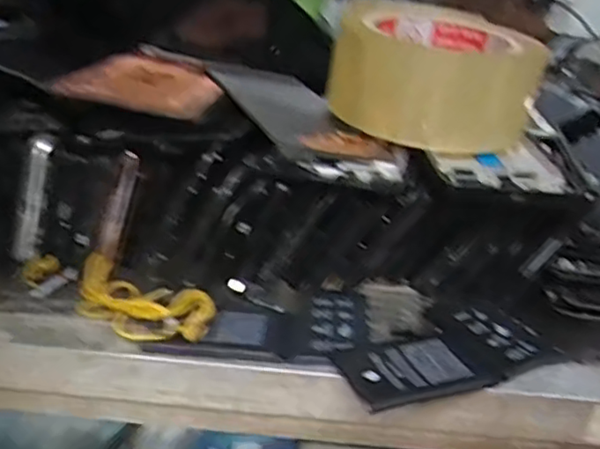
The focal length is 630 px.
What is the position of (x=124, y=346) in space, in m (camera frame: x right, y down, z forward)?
(-0.079, 0.055, 0.287)

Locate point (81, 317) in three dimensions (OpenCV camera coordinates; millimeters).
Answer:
(-106, 45, 308)

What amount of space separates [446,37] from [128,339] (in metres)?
0.250

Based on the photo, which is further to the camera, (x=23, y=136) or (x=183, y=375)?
(x=23, y=136)

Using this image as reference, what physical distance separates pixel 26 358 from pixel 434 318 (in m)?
0.195

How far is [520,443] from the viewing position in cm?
28.2

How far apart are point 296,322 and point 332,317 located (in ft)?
0.060

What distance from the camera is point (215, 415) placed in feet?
0.964

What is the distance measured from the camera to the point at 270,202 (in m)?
0.322

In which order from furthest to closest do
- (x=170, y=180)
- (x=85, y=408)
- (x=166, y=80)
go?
(x=166, y=80)
(x=170, y=180)
(x=85, y=408)

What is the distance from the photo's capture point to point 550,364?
0.288 meters

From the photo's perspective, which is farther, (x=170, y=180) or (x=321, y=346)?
(x=170, y=180)

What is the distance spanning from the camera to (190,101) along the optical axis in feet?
1.099

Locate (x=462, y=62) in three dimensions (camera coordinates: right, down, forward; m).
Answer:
(0.079, -0.080, 0.311)

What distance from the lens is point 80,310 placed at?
0.313m

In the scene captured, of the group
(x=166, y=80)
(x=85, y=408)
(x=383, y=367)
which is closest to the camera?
(x=383, y=367)

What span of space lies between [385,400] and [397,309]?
8.1 cm

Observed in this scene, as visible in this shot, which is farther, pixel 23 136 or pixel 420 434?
pixel 23 136

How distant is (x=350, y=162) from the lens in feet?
1.032

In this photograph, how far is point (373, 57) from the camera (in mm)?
317

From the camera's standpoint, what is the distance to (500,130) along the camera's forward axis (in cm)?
33.5

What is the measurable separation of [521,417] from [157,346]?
0.165 meters

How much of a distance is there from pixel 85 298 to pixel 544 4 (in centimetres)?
69.8
